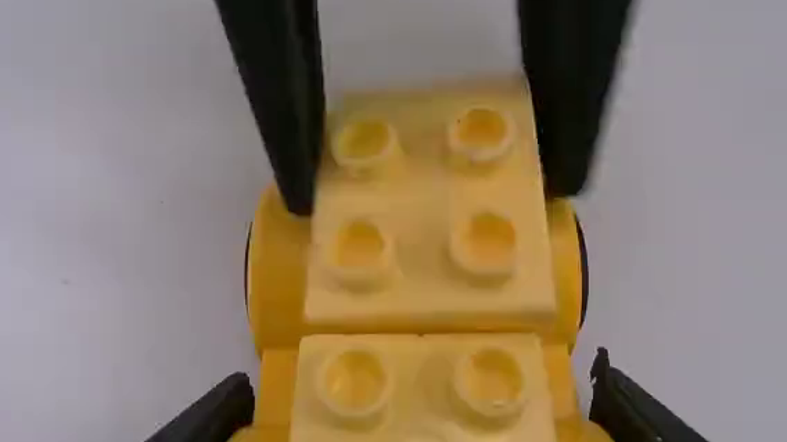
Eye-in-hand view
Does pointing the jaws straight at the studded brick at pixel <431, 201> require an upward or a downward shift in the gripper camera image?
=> up
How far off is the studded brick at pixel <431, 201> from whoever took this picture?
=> ~7.6 centimetres
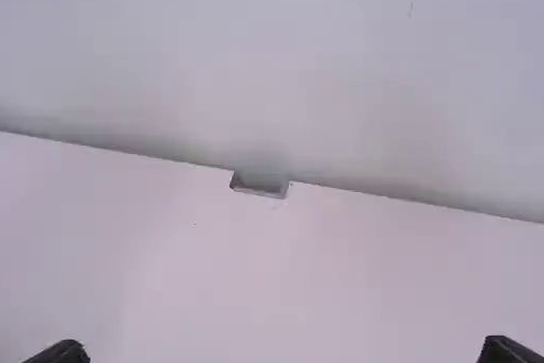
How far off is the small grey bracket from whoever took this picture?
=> ~49.5 centimetres
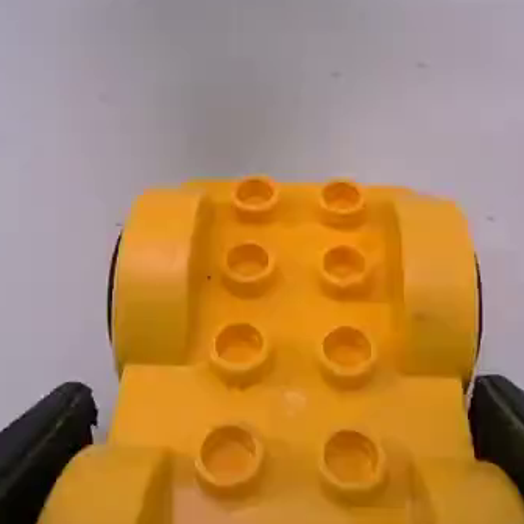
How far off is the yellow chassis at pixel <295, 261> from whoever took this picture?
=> ~10.2 centimetres
